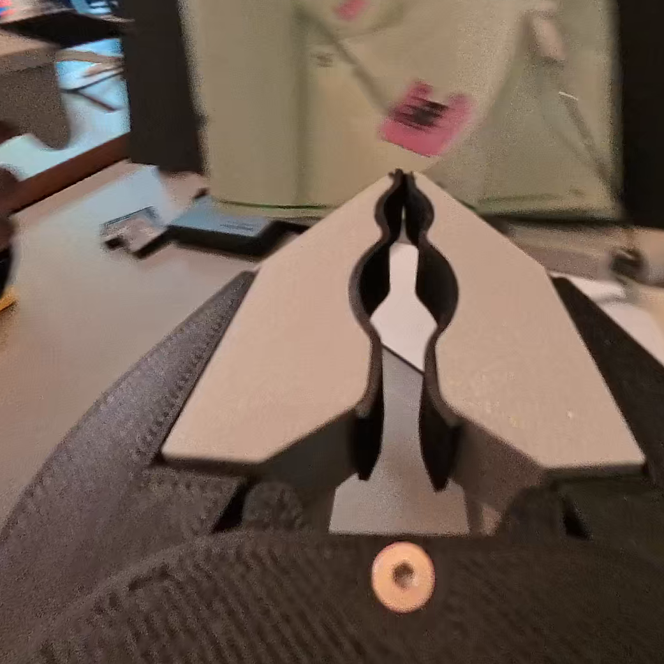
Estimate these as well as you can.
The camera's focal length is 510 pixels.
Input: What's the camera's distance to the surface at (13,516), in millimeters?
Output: about 71 mm
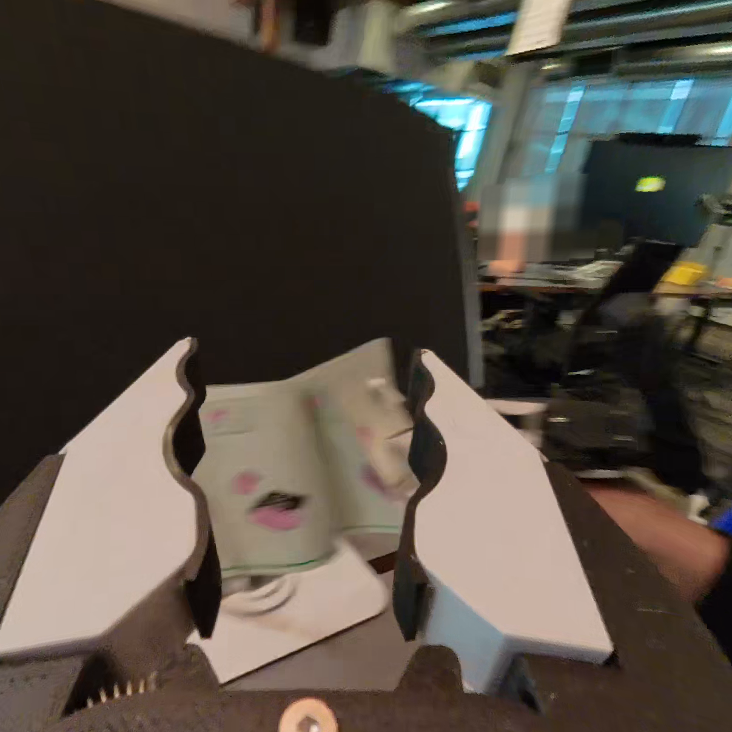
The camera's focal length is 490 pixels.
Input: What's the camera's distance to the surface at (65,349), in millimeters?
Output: about 213 mm
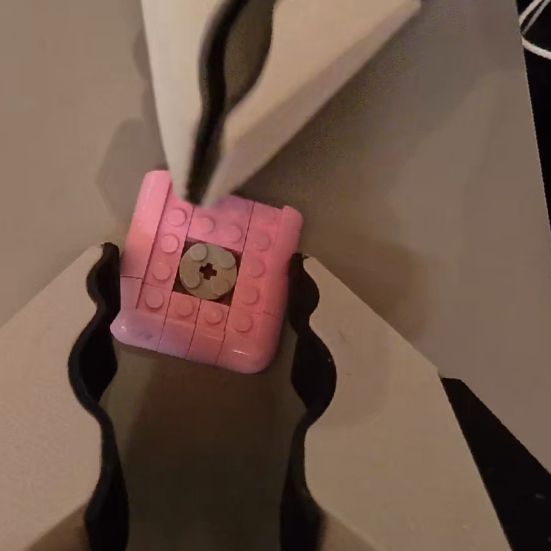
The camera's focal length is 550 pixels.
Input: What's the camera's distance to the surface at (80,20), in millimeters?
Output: about 169 mm
